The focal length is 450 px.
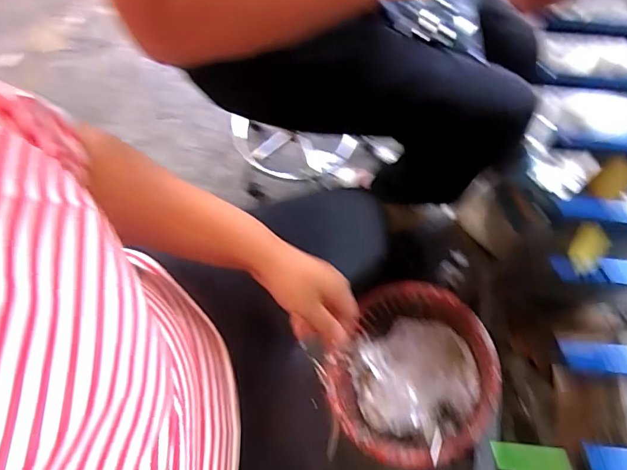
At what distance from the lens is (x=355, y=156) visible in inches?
44.91

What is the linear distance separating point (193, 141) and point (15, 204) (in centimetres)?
107.3

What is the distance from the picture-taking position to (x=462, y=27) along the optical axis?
0.586 meters

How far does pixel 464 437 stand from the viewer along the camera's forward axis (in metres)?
0.698

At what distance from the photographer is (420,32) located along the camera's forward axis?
0.593 metres

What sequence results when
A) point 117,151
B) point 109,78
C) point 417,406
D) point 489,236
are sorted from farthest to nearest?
point 109,78 > point 489,236 > point 417,406 > point 117,151

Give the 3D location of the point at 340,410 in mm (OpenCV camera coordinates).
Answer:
(49, 293, 770)

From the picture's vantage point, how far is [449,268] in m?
1.054

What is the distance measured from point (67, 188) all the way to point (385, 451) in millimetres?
655

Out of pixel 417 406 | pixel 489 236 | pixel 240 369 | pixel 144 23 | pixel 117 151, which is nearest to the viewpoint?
pixel 144 23

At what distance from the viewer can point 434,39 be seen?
0.596 m

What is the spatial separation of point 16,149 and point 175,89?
44.46 inches

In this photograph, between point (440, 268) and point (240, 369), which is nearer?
point (240, 369)

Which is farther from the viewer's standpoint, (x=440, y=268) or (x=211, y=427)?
(x=440, y=268)

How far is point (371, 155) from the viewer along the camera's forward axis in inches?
44.28

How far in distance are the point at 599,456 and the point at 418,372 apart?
61.8cm

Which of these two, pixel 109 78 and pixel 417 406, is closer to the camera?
pixel 417 406

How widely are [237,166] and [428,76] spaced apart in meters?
0.731

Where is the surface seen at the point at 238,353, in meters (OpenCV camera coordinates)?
(-0.080, 0.130, 0.518)

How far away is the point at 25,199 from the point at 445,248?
0.931 metres

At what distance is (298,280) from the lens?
0.422 meters

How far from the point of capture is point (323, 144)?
1.126m

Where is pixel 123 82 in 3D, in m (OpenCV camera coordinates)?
(-0.529, -0.432, 1.325)
